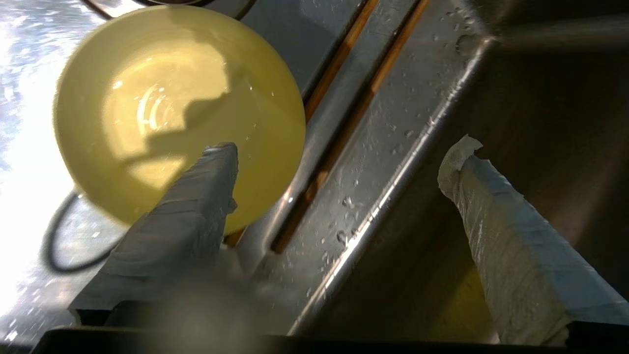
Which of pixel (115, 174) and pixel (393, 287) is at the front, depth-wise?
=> Pixel (115, 174).
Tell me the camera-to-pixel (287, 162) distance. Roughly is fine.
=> Roughly 19cm.
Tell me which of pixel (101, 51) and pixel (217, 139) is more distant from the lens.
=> Pixel (217, 139).
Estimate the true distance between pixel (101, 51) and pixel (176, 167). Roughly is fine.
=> Roughly 8cm.
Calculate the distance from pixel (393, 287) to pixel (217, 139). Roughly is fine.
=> Roughly 19cm.
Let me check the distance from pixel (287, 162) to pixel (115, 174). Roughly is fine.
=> Roughly 10cm.
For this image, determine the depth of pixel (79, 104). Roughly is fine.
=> Roughly 16cm.
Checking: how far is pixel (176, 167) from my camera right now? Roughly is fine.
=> Roughly 20cm.
